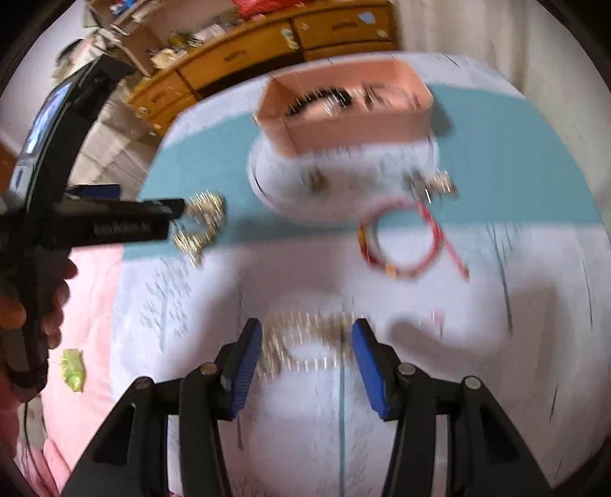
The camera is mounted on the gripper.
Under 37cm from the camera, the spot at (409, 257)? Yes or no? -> yes
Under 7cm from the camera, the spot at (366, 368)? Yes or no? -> no
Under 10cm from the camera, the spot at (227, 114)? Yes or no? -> no
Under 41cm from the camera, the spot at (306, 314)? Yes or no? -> yes
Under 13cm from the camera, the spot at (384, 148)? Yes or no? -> no
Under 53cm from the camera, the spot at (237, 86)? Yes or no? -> yes
